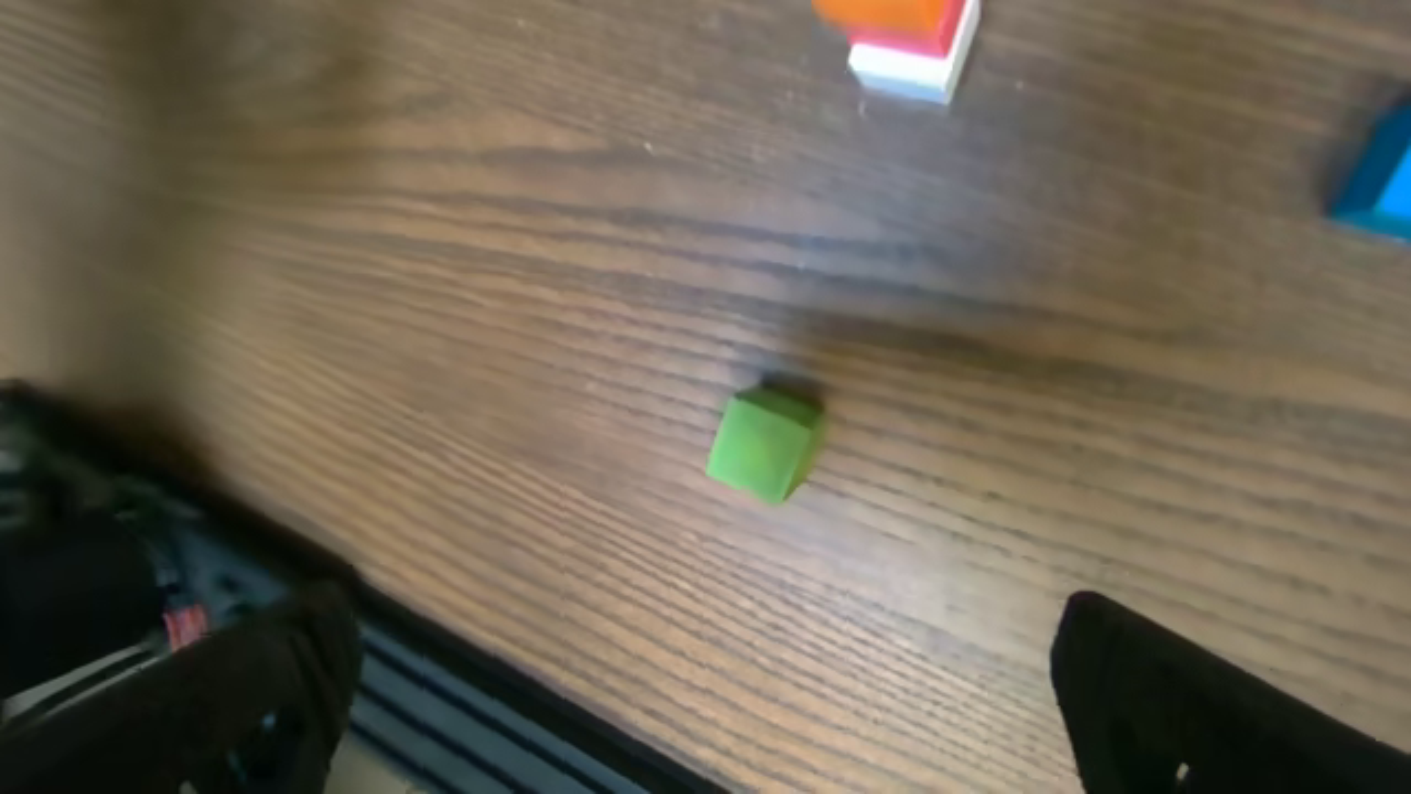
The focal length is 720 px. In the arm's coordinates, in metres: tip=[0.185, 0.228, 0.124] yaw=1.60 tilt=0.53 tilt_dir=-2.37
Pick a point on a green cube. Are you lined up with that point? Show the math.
Green cube: pixel (768, 444)
Where the gripper would land: (870, 459)
Offset right in the image ~ -0.025 m
Offset up in the image ~ 0.007 m
Image right, in the arm's axes = (cos(yaw), sin(yaw)) = (cos(1.60), sin(1.60)) = (-0.029, 1.000)
Image up, in the arm's axes = (-sin(yaw), cos(yaw)) = (-1.000, -0.029)
Move = offset right * image right + offset up * image up = -0.025 * (-0.029, 1.000) + 0.007 * (-1.000, -0.029) = (-0.006, -0.025) m
Goal = tip + move = (0.185, 0.228) + (-0.006, -0.025) = (0.179, 0.203) m
Length of the move = sqrt((-0.006)**2 + (-0.025)**2) = 0.026 m
Lined up (within 0.02 m)? 0.026 >= 0.02, so no
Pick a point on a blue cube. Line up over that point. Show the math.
Blue cube: pixel (1376, 164)
Where the gripper would land: (870, 459)
Offset right in the image ~ 0.111 m
Offset up in the image ~ 0.081 m
Image right, in the arm's axes = (cos(yaw), sin(yaw)) = (cos(1.60), sin(1.60)) = (-0.029, 1.000)
Image up, in the arm's axes = (-sin(yaw), cos(yaw)) = (-1.000, -0.029)
Move = offset right * image right + offset up * image up = 0.111 * (-0.029, 1.000) + 0.081 * (-1.000, -0.029) = (-0.084, 0.109) m
Goal = tip + move = (0.185, 0.228) + (-0.084, 0.109) = (0.101, 0.337) m
Length of the move = sqrt((-0.084)**2 + 0.109**2) = 0.138 m
Lined up before moving (within 0.02 m)? 0.138 >= 0.02, so no
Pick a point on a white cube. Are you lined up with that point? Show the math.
White cube: pixel (909, 71)
Where the gripper would land: (870, 459)
Offset right in the image ~ 0.009 m
Offset up in the image ~ 0.109 m
Image right, in the arm's axes = (cos(yaw), sin(yaw)) = (cos(1.60), sin(1.60)) = (-0.029, 1.000)
Image up, in the arm's axes = (-sin(yaw), cos(yaw)) = (-1.000, -0.029)
Move = offset right * image right + offset up * image up = 0.009 * (-0.029, 1.000) + 0.109 * (-1.000, -0.029) = (-0.109, 0.006) m
Goal = tip + move = (0.185, 0.228) + (-0.109, 0.006) = (0.076, 0.234) m
Length of the move = sqrt((-0.109)**2 + 0.006**2) = 0.109 m
Lined up (within 0.02 m)? 0.109 >= 0.02, so no
